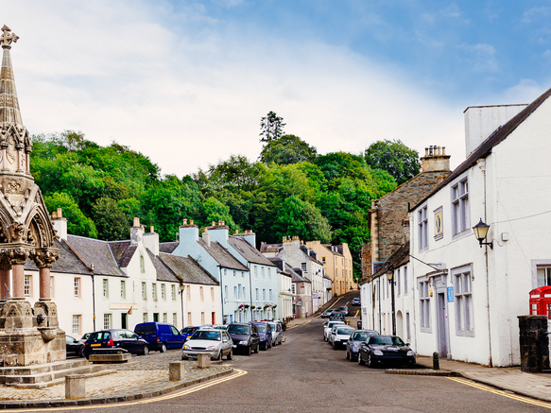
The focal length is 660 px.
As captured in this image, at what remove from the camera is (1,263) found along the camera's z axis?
20017 millimetres

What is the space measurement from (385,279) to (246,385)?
26363 millimetres

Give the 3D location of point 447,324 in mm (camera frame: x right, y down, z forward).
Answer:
(7091, 4881, 27592)

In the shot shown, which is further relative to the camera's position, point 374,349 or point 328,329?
point 328,329

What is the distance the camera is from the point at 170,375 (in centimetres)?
1907

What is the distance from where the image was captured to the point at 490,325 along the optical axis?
21.9 metres

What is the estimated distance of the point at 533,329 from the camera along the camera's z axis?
19010 millimetres

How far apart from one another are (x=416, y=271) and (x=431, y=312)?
10.6 ft

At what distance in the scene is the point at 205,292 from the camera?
63992mm

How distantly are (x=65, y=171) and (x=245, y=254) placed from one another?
23.3 m

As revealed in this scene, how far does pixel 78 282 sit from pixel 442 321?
25.8 meters

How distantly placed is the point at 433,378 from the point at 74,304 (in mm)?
29260

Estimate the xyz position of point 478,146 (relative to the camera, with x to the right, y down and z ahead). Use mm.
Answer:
(9235, -2702, 30652)

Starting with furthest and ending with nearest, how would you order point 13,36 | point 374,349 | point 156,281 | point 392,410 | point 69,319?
point 156,281 > point 69,319 > point 374,349 > point 13,36 > point 392,410

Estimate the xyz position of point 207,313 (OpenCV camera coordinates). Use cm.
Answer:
(-666, 1045, 6445)

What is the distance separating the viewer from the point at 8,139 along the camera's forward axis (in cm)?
2031

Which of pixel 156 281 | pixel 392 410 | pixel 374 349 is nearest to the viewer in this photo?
pixel 392 410

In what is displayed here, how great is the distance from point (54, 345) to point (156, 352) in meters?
21.7

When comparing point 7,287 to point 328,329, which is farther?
point 328,329

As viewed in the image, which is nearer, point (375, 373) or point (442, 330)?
point (375, 373)

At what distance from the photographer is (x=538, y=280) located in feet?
70.8

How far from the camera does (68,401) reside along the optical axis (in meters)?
14.2

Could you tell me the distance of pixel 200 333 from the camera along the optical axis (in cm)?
3159
